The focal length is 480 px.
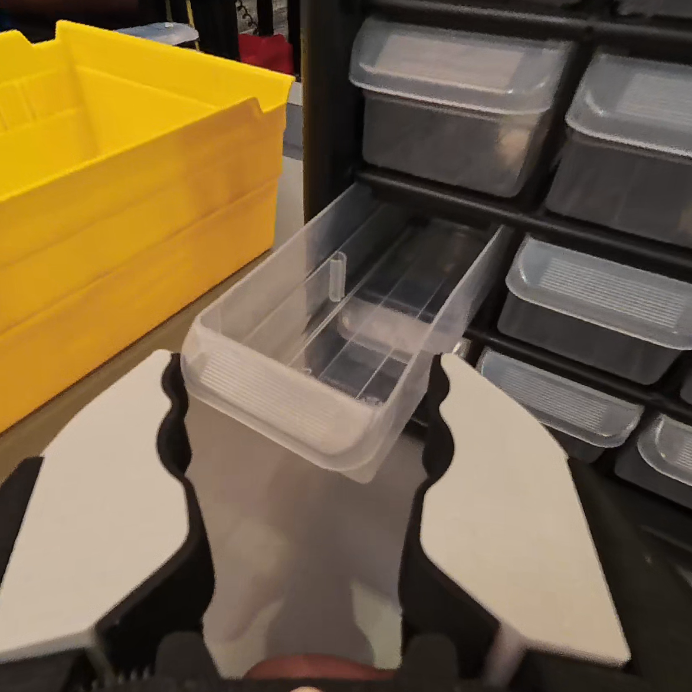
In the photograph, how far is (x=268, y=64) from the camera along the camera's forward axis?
7.487ft

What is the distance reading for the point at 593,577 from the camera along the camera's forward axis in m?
0.068

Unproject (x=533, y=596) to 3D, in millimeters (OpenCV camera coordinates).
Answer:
(25, 35, 64)

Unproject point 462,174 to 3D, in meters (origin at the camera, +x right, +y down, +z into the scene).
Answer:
(0.035, -0.051, 0.155)

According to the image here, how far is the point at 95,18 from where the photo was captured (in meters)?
0.874

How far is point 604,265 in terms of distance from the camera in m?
0.145

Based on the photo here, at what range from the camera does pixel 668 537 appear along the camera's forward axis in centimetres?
17.6

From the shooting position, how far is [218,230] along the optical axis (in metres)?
0.277

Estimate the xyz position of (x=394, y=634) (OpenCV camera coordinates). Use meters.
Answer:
(0.016, 0.103, 0.161)

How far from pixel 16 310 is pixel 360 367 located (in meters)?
0.144

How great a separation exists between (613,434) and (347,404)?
10.9 centimetres

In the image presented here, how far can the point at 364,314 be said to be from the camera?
0.186 m

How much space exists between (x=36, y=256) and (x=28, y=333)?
0.116 ft

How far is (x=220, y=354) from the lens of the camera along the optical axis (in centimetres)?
11.7

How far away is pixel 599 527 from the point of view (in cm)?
7.6

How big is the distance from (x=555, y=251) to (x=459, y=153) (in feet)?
0.134

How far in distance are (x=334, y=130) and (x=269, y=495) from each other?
14.1cm
